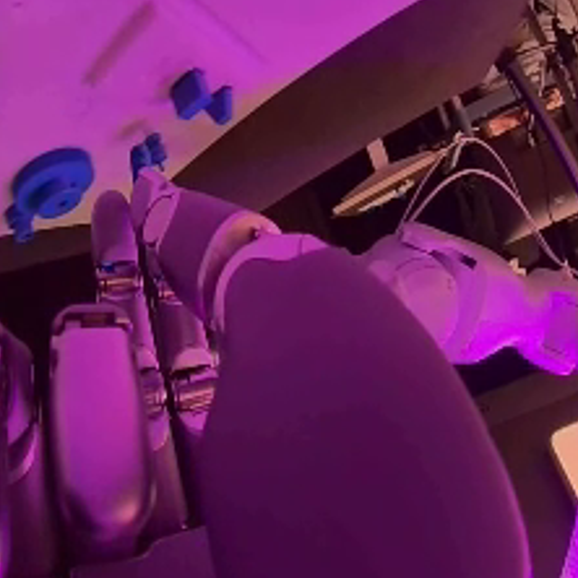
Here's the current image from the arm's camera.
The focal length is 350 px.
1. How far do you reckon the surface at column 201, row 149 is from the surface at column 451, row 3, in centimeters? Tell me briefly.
26.6 centimetres or so.
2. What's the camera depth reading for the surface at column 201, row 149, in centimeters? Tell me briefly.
About 33.3 centimetres from the camera.
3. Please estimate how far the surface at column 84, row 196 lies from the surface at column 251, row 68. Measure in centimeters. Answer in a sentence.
My estimate is 17.4 centimetres.
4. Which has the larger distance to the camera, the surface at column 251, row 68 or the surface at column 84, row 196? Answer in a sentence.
The surface at column 84, row 196 is more distant.
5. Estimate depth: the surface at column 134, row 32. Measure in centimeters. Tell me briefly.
About 14.6 centimetres.
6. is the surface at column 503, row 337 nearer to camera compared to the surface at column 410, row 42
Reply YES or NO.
NO
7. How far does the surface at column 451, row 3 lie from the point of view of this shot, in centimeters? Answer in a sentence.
It's roughly 27.1 centimetres from the lens.
